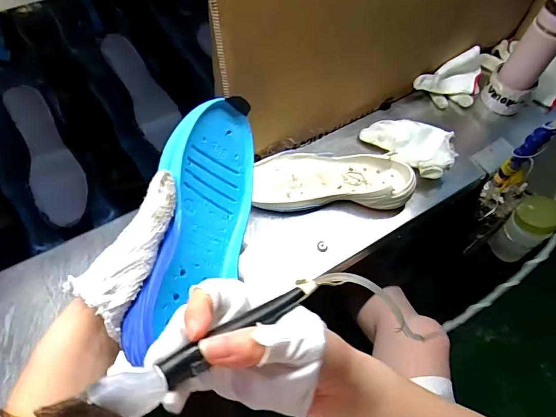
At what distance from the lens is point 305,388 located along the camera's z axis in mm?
236

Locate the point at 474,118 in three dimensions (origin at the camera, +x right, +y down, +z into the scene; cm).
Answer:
(41.2, -18.9, 82.4)

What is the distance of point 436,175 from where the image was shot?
0.653 m

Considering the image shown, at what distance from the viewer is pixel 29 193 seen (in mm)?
646

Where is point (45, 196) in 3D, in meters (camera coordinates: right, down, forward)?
(-0.363, -0.017, 0.653)

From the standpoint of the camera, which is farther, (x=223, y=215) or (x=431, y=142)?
(x=431, y=142)

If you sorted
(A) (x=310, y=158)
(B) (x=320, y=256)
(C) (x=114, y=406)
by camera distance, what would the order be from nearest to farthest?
(C) (x=114, y=406) → (B) (x=320, y=256) → (A) (x=310, y=158)

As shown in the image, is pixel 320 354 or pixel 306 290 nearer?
pixel 320 354

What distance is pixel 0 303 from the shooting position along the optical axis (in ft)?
1.764

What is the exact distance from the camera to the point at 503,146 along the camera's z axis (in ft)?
2.357

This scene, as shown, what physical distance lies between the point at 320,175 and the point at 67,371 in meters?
0.456

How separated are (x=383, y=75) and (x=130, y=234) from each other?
1.863 ft

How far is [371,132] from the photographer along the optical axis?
711 mm

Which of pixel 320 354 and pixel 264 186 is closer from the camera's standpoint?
pixel 320 354

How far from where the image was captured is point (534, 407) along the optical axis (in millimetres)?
1240

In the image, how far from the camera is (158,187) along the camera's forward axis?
1.074ft

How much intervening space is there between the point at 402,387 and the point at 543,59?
0.689 meters

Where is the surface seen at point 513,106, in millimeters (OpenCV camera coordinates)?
(465, -201, 775)

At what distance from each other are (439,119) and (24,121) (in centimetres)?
73.8

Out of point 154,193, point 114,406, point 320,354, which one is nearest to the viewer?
point 114,406

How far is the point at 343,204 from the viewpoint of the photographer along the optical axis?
660mm

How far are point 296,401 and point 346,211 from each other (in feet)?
1.454

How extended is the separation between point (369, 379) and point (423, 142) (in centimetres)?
55.6
